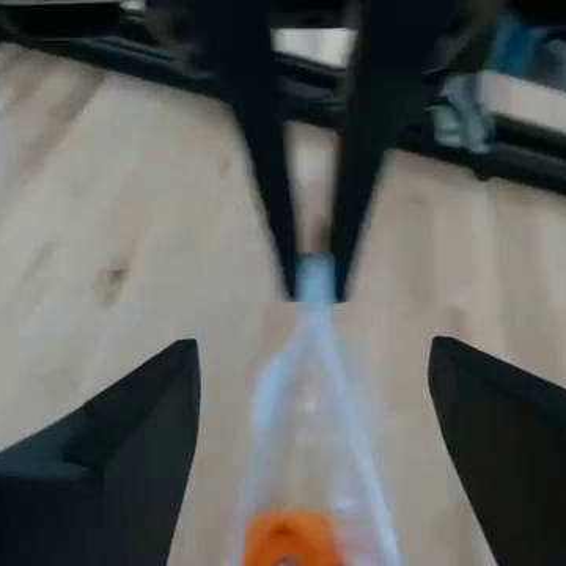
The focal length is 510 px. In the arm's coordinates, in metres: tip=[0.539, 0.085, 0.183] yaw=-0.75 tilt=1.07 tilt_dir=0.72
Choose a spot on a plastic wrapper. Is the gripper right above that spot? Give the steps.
Plastic wrapper: at (330, 470)
Spot straight below the gripper: (223, 561)
Gap right in the image: about 0.056 m
Gap up in the image: about 0.047 m
Image right, in the arm's axes = (cos(yaw), sin(yaw)) = (cos(-0.75), sin(-0.75)) = (0.732, -0.682)
Image up, in the arm's axes = (-sin(yaw), cos(yaw)) = (0.682, 0.732)
Move = gap right * image right + gap up * image up = 0.056 * (0.732, -0.682) + 0.047 * (0.682, 0.732) = (0.073, -0.004) m
New position = tip + move = (0.539, 0.085) + (0.073, -0.004) = (0.612, 0.081) m
Length of the move = sqrt(0.073^2 + (-0.004)^2) = 0.073 m
Lined up (within 0.02 m)? 0.073 >= 0.02, so no
